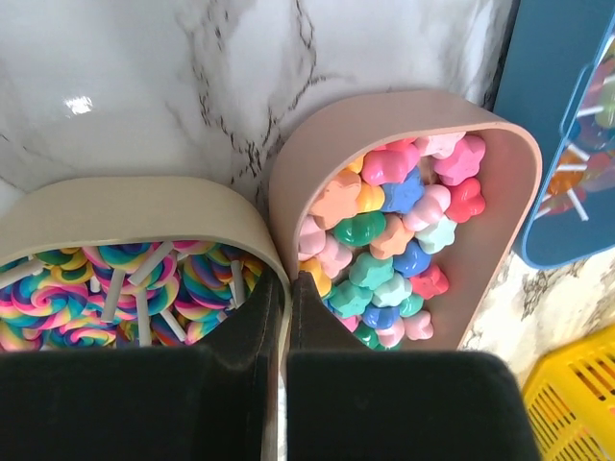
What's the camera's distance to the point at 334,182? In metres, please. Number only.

0.137

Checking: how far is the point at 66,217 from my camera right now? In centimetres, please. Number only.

10.8

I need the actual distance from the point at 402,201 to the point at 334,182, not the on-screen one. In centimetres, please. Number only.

3.7

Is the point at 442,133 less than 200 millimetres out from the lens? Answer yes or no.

Yes

